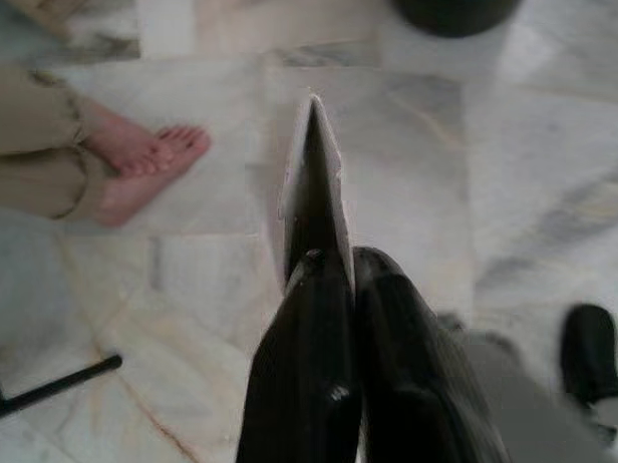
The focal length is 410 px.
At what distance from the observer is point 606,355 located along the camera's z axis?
1.937 ft

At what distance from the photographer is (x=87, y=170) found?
647 millimetres

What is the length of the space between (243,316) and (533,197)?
0.51m

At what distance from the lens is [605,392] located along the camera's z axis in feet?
1.90

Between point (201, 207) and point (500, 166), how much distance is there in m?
0.51

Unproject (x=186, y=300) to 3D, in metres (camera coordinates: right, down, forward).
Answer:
(-0.218, 0.123, 0.724)

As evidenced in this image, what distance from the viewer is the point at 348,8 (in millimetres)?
748

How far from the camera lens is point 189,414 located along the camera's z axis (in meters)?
0.71

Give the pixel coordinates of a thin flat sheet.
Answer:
(311, 182)

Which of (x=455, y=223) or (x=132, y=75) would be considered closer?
(x=455, y=223)

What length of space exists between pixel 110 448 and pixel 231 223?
0.47 meters

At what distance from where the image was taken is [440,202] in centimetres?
65.5

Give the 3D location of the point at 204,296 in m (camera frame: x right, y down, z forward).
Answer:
(-0.184, 0.114, 0.716)

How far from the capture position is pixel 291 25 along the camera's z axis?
29.65 inches

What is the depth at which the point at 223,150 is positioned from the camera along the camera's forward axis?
0.73m

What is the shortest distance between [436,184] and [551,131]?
0.20 meters

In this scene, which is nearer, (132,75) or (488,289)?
(488,289)

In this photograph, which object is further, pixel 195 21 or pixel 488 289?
pixel 195 21
